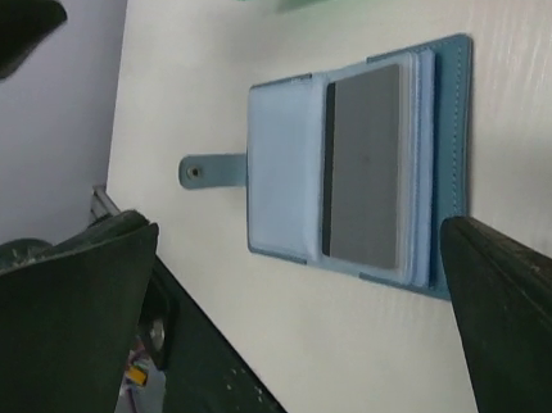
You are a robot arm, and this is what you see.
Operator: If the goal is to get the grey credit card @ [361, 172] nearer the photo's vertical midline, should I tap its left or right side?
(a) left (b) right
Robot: b
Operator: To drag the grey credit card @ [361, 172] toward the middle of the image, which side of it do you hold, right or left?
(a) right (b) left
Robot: b
